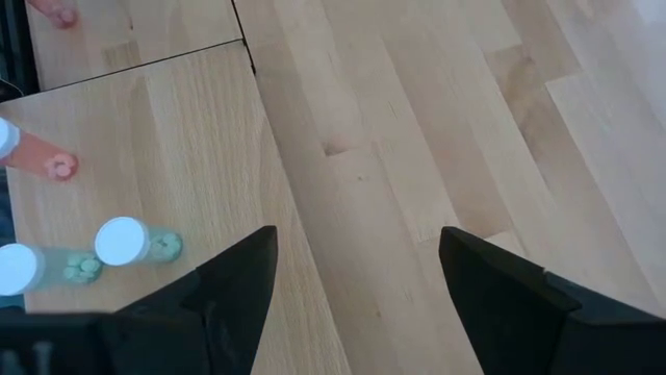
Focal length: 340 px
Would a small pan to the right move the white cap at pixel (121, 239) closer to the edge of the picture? yes
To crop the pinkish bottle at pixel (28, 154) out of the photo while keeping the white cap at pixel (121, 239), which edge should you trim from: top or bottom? top
